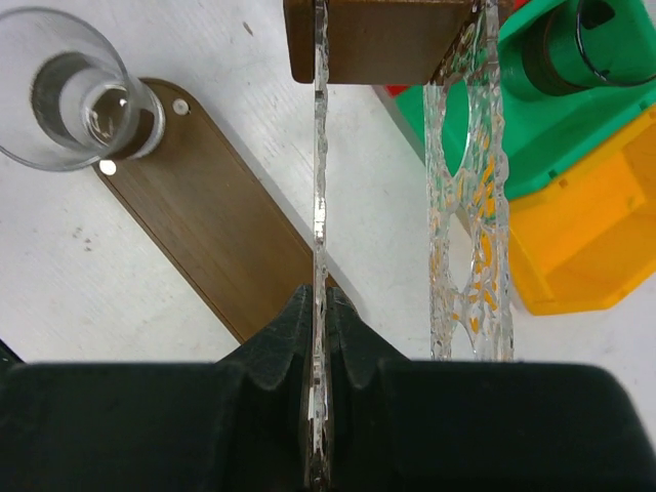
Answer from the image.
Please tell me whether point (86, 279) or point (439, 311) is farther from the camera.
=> Point (86, 279)
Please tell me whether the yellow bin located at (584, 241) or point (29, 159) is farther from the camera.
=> The yellow bin located at (584, 241)
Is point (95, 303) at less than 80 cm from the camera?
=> Yes
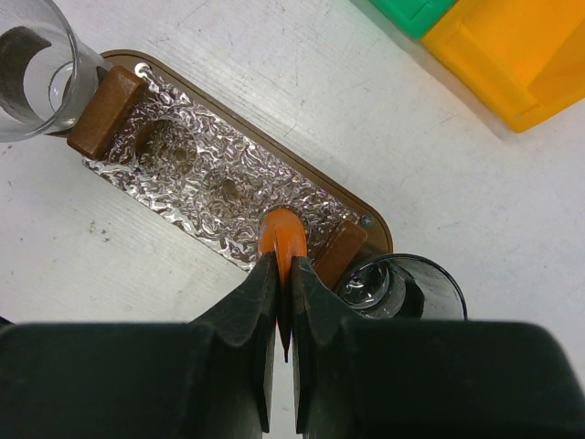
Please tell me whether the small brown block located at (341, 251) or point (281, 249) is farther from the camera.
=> The small brown block located at (341, 251)
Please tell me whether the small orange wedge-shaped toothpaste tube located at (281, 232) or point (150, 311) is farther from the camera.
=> Point (150, 311)
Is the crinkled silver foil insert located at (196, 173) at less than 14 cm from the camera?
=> No
